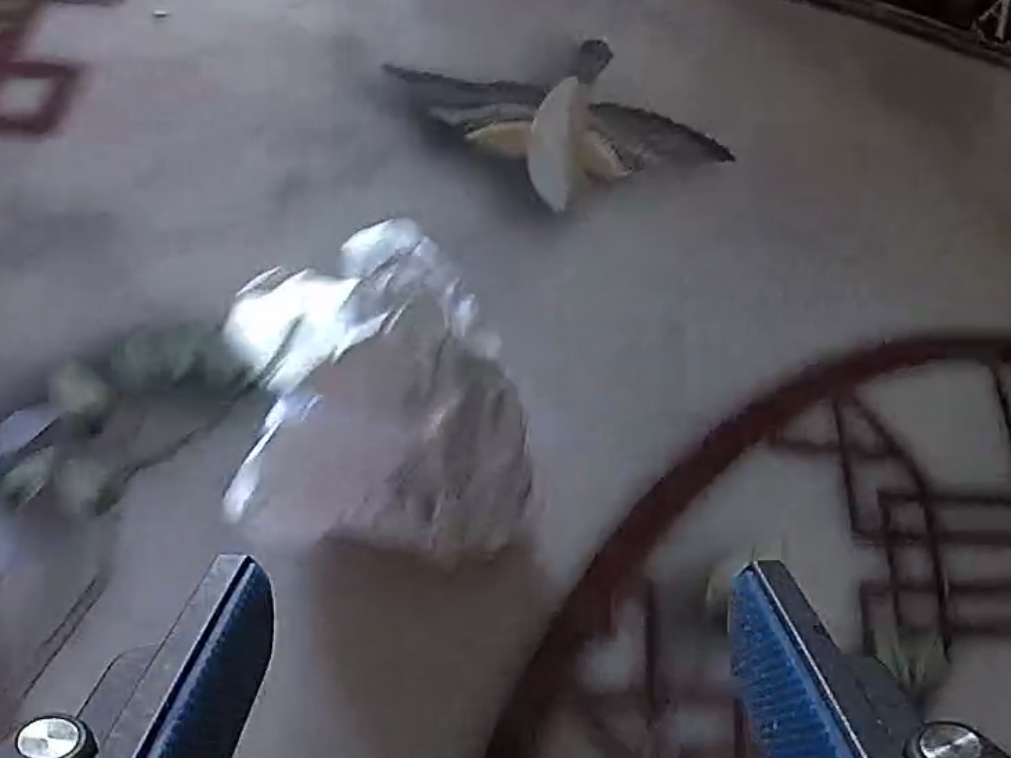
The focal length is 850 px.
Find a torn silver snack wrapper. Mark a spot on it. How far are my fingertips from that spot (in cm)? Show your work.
Where the fingertips would meet: at (485, 570), depth: about 13.1 cm
Torn silver snack wrapper: at (390, 436), depth: about 17.1 cm
Ahead = object depth - fingertip depth = 17.1 - 13.1 = 4.0 cm
Right of the fingertips: about -1.9 cm
Down from the fingertips: about -1.7 cm
Total distance = sqrt(ahead^2 + right^2 + down^2) = sqrt(4.0^2 + (-1.9)^2 + (-1.7)^2) = 4.7 cm
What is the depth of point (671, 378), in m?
0.256
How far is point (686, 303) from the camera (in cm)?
27.2
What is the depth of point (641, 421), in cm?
24.7
